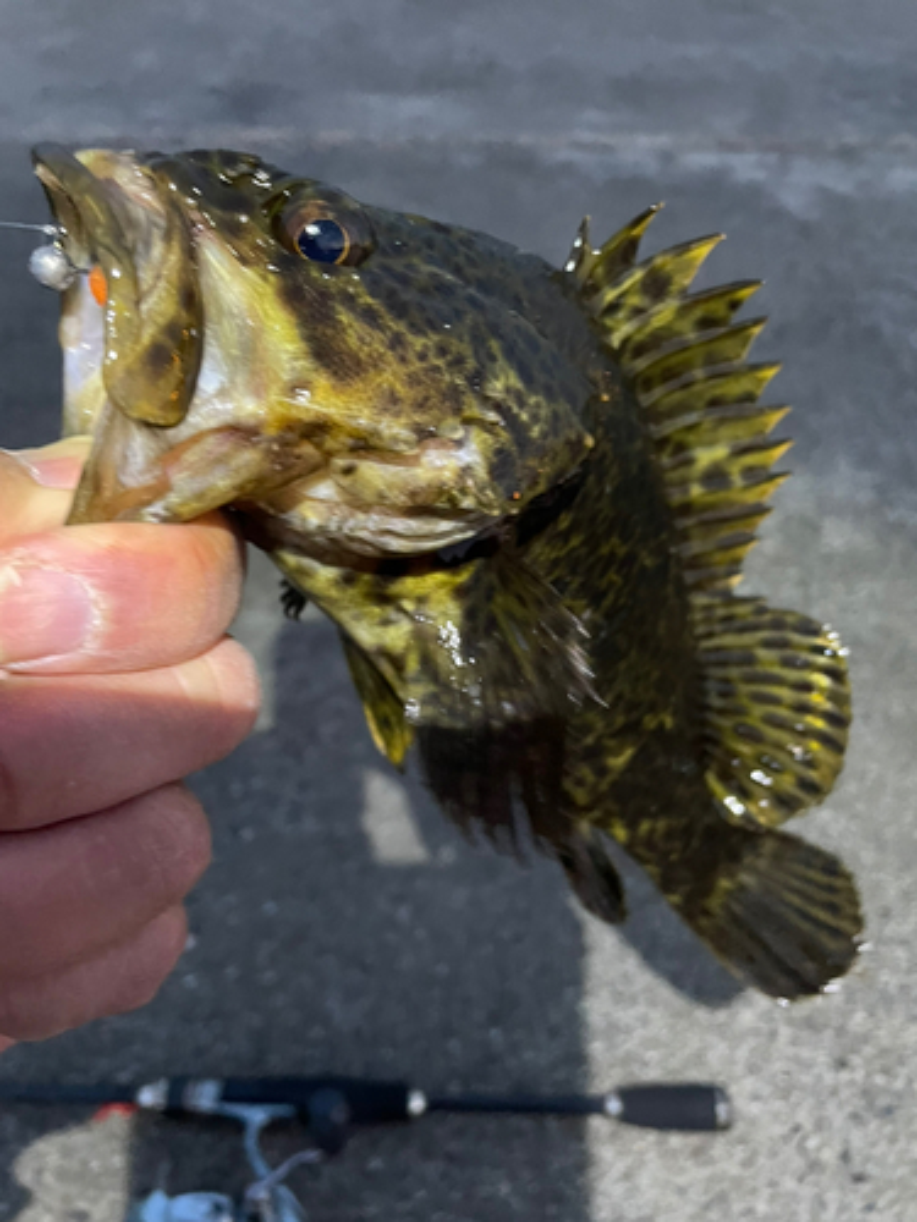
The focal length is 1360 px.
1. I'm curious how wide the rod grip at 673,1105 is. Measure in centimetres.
1.9 cm.
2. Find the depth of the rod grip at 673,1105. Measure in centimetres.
61.5 cm.
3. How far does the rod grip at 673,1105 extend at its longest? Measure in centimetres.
5.3 cm.
